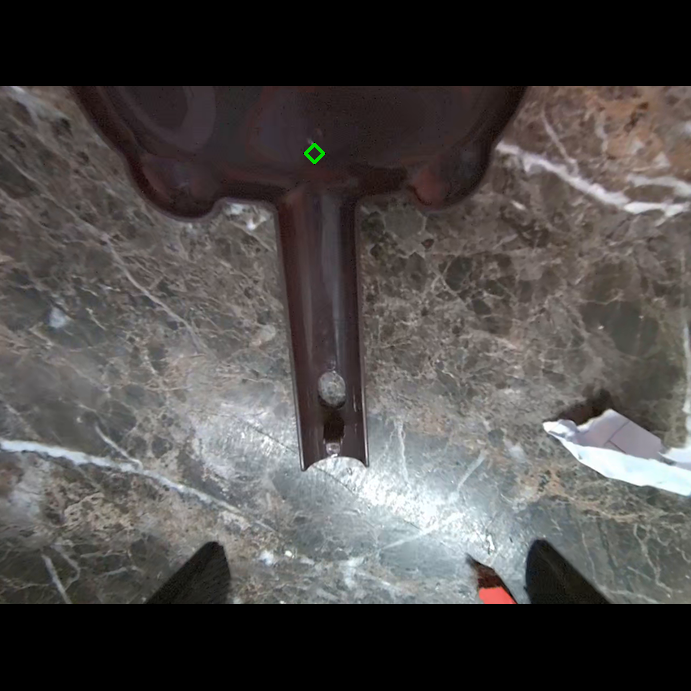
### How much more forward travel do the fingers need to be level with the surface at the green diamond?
Around 9.1cm

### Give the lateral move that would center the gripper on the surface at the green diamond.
Left 2.0cm

